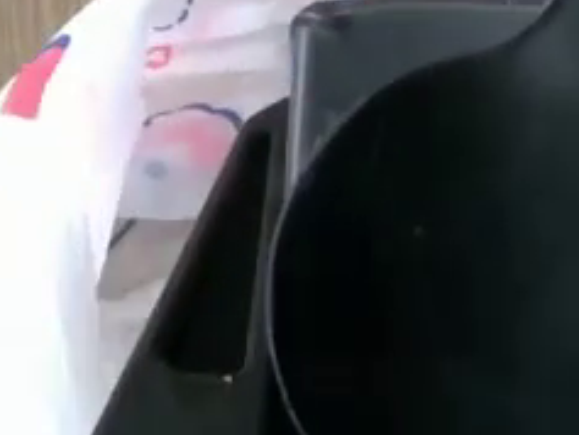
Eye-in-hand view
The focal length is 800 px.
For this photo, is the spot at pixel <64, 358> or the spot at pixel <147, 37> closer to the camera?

The spot at pixel <64, 358>.

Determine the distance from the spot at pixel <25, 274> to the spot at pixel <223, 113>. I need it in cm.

9.9 cm.

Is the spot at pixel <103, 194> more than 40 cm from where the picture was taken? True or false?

False.

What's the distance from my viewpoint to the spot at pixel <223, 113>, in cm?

27.9 cm.

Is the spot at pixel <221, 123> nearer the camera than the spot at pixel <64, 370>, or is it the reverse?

The spot at pixel <64, 370>.

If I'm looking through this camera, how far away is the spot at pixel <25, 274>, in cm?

20.5 cm.

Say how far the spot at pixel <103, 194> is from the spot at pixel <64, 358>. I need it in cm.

4.6 cm.

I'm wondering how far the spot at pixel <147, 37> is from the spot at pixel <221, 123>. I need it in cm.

4.8 cm.

